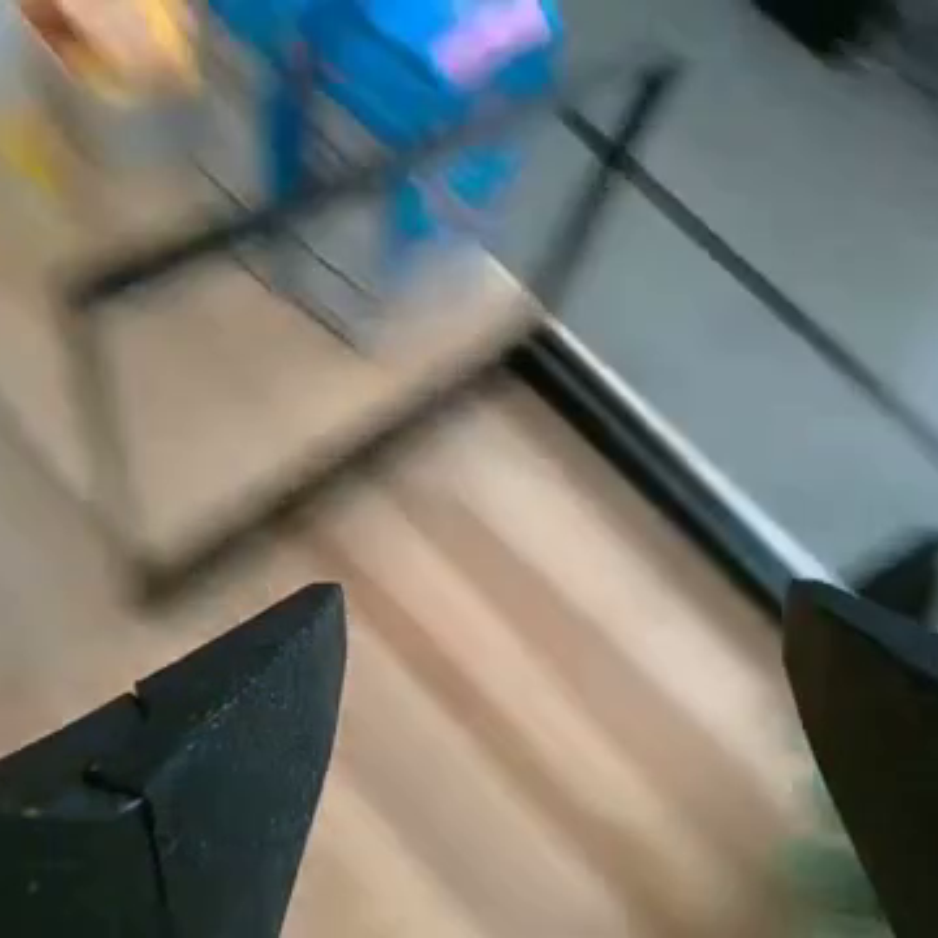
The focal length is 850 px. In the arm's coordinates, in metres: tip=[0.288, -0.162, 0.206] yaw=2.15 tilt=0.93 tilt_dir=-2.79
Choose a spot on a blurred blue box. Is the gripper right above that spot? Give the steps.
Blurred blue box: pixel (389, 63)
Going straight down, the gripper lands at: (343, 835)
Offset right in the image ≈ -0.028 m, after correcting for the viewing angle (in raw pixels, the point is right of the landing spot)
Offset up in the image ≈ 0.177 m
Image right, in the arm's axes = (cos(yaw), sin(yaw)) = (cos(2.15), sin(2.15)) = (-0.547, 0.837)
Image up, in the arm's axes = (-sin(yaw), cos(yaw)) = (-0.837, -0.547)
Move = offset right × image right + offset up × image up = -0.028 × (-0.547, 0.837) + 0.177 × (-0.837, -0.547) = (-0.133, -0.120) m
Target = tip + move = (0.288, -0.162) + (-0.133, -0.120) = (0.155, -0.282) m
Distance to move = √((-0.133)² + (-0.120)²) = 0.179 m
Lined up (within 0.02 m)? 0.179 ≥ 0.02, so no
